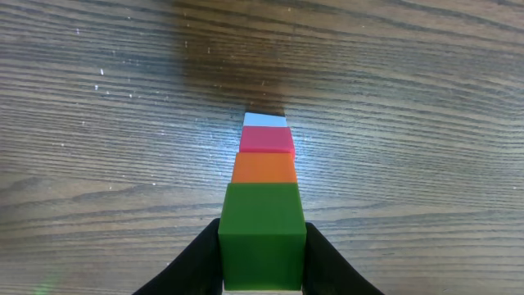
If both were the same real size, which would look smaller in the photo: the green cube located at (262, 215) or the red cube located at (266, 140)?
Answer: the red cube
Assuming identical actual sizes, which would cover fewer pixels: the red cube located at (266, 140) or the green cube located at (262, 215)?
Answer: the red cube
